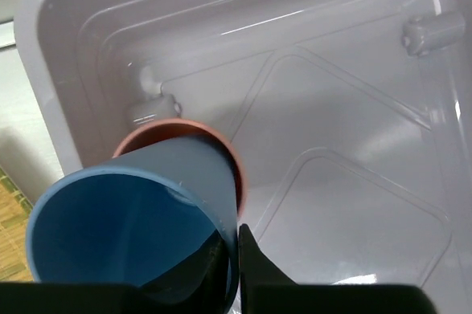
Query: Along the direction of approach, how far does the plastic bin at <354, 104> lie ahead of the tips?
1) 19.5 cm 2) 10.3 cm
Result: 1
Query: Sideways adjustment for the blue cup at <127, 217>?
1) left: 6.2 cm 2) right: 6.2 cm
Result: 1
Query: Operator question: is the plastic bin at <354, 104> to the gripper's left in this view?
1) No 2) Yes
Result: 1
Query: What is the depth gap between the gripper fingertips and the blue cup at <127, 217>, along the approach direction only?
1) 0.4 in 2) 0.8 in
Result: 2
